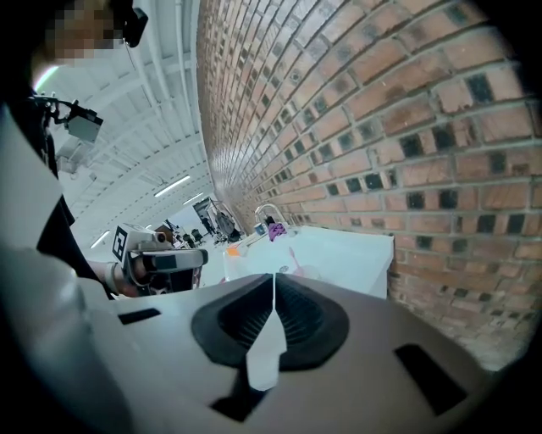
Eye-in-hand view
**Question:** At what distance from the camera does pixel column 173, row 114 appear, in cm? Reply in plain English.
**Answer:** Along the camera's viewing axis, pixel column 173, row 114 is 144.0 centimetres out.

**Question:** Check which of pixel column 234, row 230 and pixel column 220, row 106 is farther from the camera. Reply in plain English.
**Answer:** Between pixel column 220, row 106 and pixel column 234, row 230, the one that lies farther from the camera is pixel column 234, row 230.

**Question:** Checking: how far is pixel column 185, row 225 from pixel column 349, row 119, in cm? Reply in plain English.
**Answer:** As the crow flies, pixel column 185, row 225 to pixel column 349, row 119 is 651.6 centimetres.

